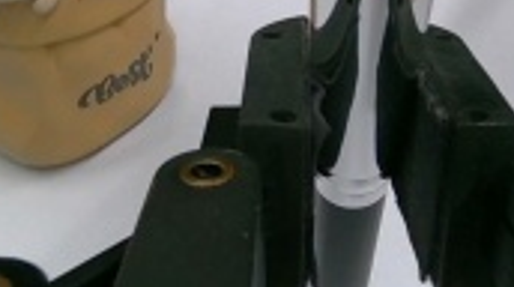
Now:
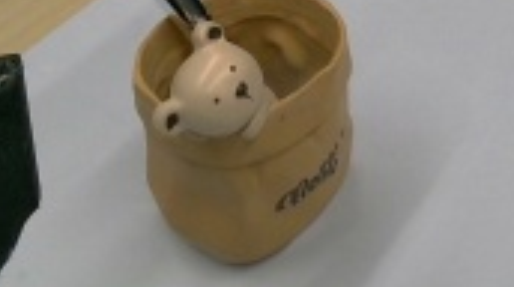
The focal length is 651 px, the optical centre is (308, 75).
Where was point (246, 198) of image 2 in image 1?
[43, 87]
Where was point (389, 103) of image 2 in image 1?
[222, 31]
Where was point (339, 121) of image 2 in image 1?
[152, 21]
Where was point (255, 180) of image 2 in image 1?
[52, 66]
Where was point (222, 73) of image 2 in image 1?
out of view
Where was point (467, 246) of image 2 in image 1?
hidden
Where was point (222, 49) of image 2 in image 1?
out of view
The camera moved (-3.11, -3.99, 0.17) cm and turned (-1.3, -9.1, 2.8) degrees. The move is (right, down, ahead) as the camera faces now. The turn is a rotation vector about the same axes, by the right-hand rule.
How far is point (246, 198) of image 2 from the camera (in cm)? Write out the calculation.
In image 1: (43, 87)
Lens distortion: small
With the camera's turn undone = (43, 87) rotated by (1.3, 9.1, -2.8) degrees = (158, 82)
Disparity in y = 82 − 198 = -116 px
Pixels from centre = 82 − 75 = 7 px
Depth = (focal length × move down − pixels from centre × move ahead) ÷ disparity = (651 × (-3.99) − 7 × 0.17) ÷ (-116) = (-2597.49 − 1.19) ÷ (-116) = -2598.68 ÷ (-116) = 22.4 cm
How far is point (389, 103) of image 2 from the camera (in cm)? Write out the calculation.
In image 1: (222, 31)
Lens distortion: small
With the camera's turn undone = (222, 31) rotated by (1.3, 9.1, -2.8) degrees = (323, 18)
Disparity in y = 18 − 103 = -85 px
Pixels from centre = 18 − 75 = -57 px
Depth = (focal length × move down − pixels from centre × move ahead) ÷ disparity = (651 × (-3.99) − (-57) × 0.17) ÷ (-85) = (-2597.49 − (-9.69)) ÷ (-85) = -2587.8 ÷ (-85) = 30.4 cm
